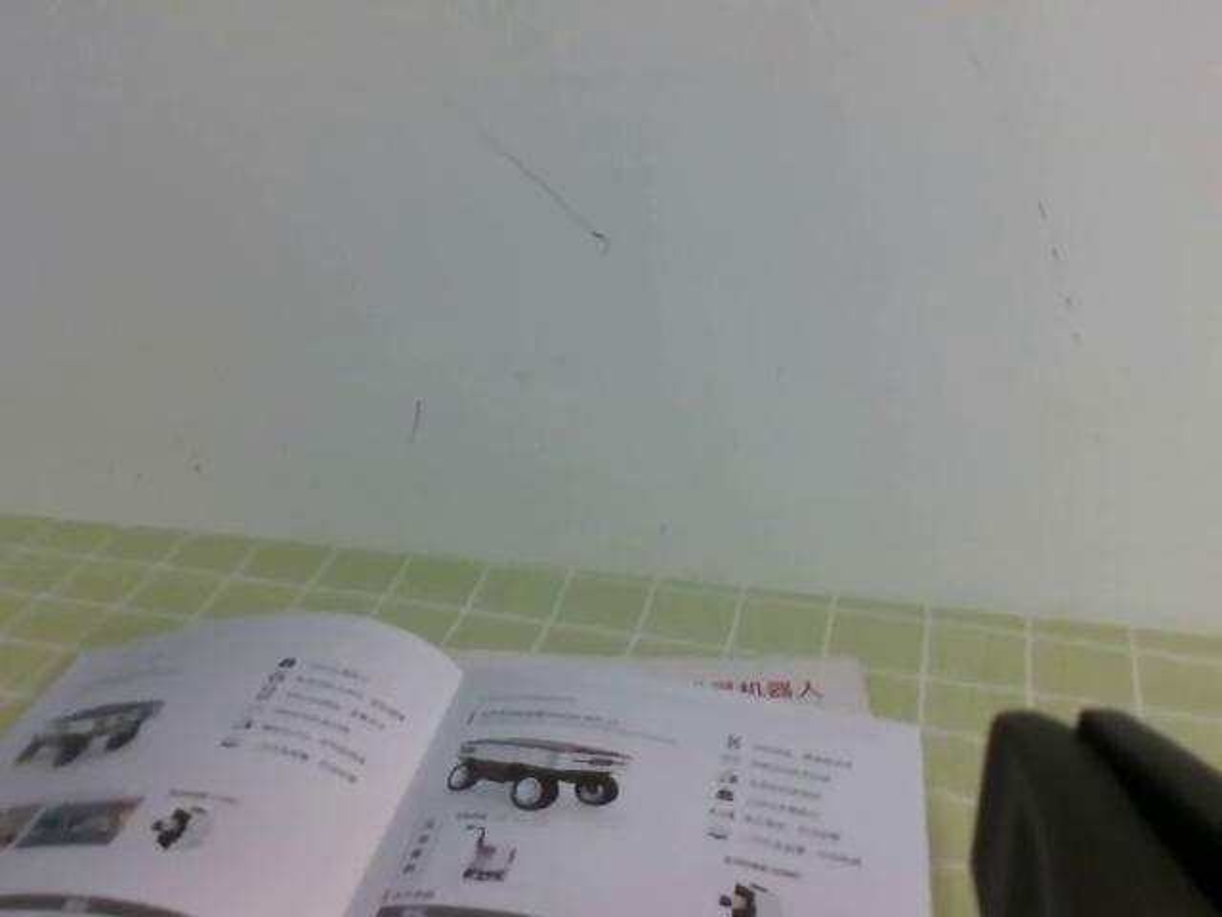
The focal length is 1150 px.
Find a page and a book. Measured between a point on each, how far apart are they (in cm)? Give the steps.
Page: at (604, 793), depth ≈ 48.2 cm
Book: at (291, 763), depth ≈ 49.1 cm
Difference across the image ≈ 13.2 cm
Depth difference = 49.1 − 48.2 = 0.9 cm
Distance = √(difference across the image² + depth difference²) = √(13.2² + 0.9²) = 13.2 cm
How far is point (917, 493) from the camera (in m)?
0.60
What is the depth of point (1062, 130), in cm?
48.5
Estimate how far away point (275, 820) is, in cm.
46.4
